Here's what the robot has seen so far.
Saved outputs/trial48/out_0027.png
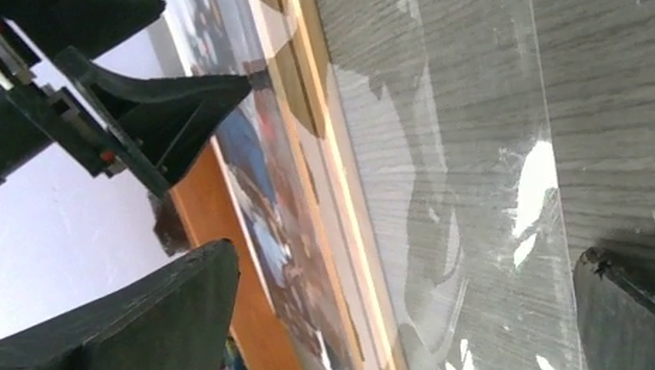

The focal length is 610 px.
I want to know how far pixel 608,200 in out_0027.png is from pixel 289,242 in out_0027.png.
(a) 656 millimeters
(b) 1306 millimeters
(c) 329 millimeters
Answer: c
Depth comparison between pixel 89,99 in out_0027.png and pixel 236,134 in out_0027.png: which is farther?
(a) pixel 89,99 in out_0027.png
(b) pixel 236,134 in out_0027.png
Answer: b
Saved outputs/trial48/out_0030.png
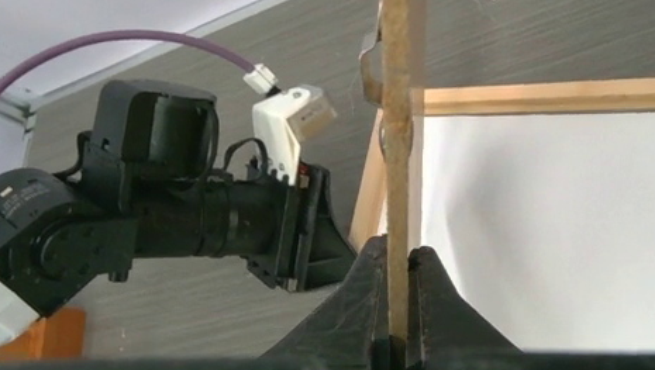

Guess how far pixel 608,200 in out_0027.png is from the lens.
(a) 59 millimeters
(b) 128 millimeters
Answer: b
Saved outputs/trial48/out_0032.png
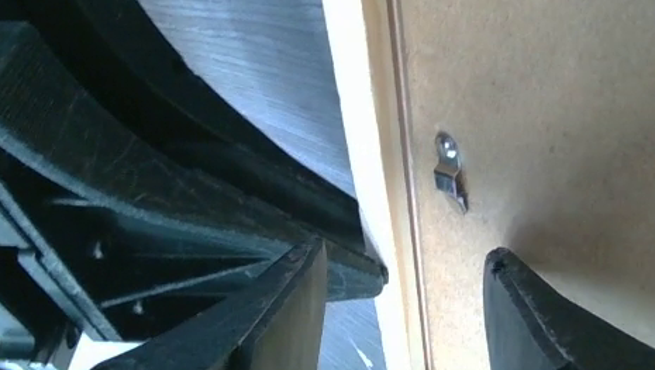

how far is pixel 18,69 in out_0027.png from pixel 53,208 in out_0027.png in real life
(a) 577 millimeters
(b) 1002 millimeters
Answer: a
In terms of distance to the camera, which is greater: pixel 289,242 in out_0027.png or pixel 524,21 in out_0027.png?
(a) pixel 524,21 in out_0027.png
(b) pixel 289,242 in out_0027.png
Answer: b
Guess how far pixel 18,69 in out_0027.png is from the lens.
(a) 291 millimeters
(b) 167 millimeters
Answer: a
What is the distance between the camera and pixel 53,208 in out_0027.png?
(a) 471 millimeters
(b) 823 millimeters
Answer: b
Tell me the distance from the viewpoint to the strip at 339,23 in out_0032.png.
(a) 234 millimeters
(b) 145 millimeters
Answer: b
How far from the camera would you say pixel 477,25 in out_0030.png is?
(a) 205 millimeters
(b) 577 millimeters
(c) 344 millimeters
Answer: b
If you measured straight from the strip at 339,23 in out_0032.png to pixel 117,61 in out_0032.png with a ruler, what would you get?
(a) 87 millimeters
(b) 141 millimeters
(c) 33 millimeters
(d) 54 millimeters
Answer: d
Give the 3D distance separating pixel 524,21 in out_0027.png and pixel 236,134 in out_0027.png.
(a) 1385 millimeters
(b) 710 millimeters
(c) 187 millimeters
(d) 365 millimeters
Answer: d
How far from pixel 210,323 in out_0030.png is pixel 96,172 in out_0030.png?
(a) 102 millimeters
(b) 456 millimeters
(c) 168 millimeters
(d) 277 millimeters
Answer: d
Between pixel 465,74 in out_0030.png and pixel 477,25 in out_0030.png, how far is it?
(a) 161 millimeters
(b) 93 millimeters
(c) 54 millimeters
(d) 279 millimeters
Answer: c
